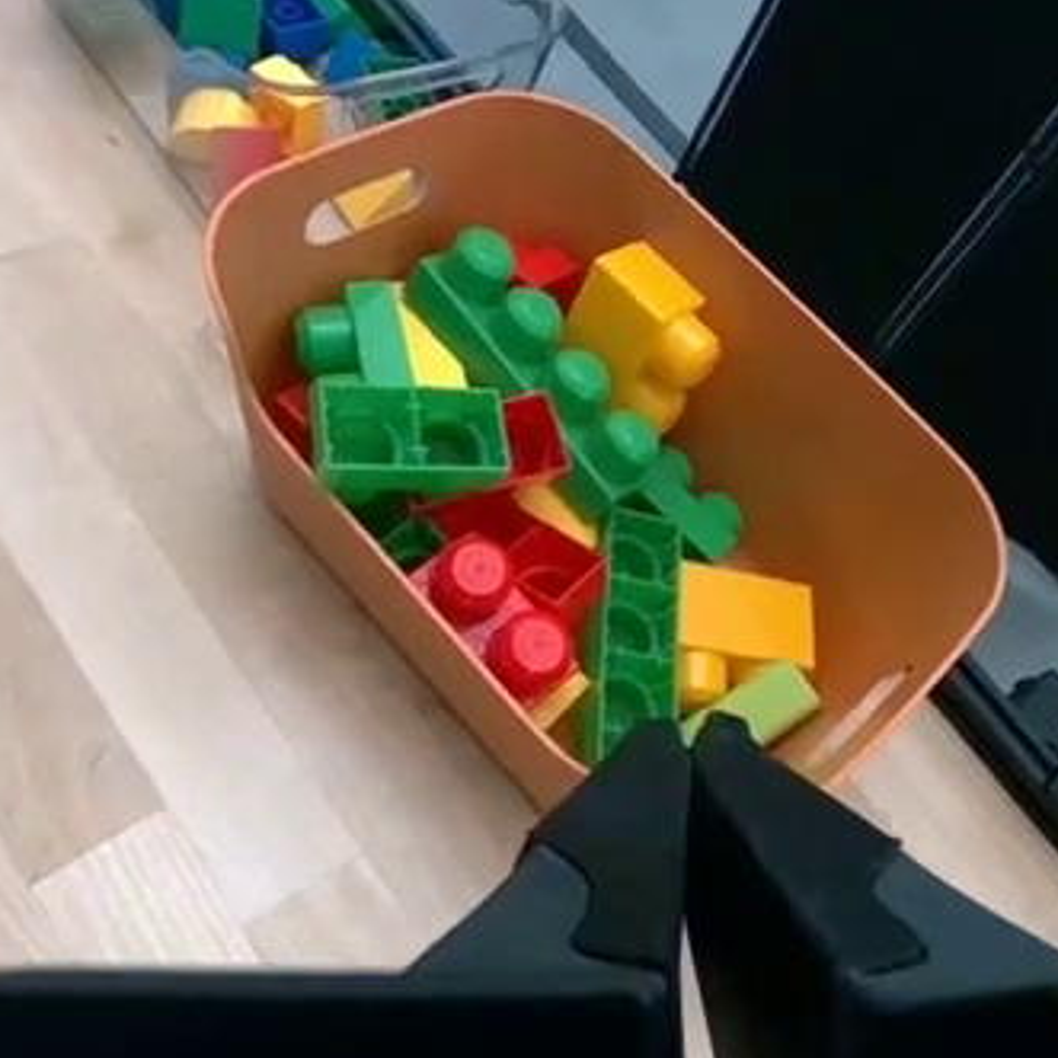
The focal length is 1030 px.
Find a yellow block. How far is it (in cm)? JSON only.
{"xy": [746, 612], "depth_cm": 42.7}
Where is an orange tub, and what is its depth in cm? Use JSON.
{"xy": [874, 522], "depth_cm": 41.2}
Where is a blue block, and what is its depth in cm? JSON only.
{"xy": [289, 39], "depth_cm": 52.4}
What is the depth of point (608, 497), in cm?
41.0
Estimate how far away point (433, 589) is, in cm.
35.9
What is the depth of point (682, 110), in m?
2.03
